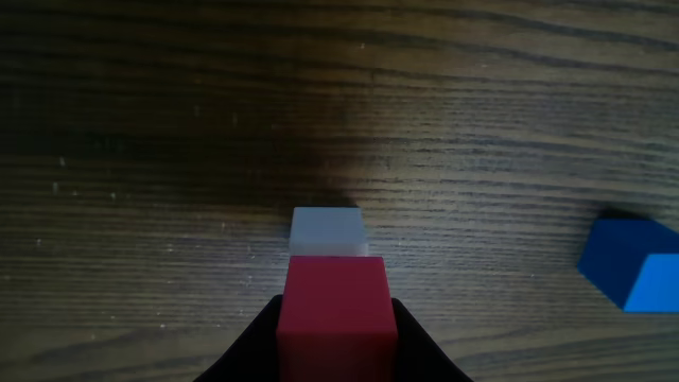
### Report the depth value at the spot at pixel [669, 148]. I need it in inches. Leave out the unit.
5.1

### Estimate the distance between the camera and the white cube @ [330, 229]. I need it in inches. Leave out the unit.
4.5

### Please identify which of the red cube @ [336, 285] and the spot at pixel [389, 153] is nearest the camera.
red cube @ [336, 285]

### Quick one: depth of the spot at pixel [127, 347] (inches)? Leave out the unit.
6.3

### How far is the spot at pixel [65, 343] from where the picture was taken (inches)? Leave out the unit.
6.2

### Find the distance between the white cube @ [330, 229] and the red cube @ [336, 285]. I need it in inches. Leave out the unit.
1.3

### Depth estimate for the spot at pixel [577, 123], please. I need it in inches. Leave out the unit.
4.9

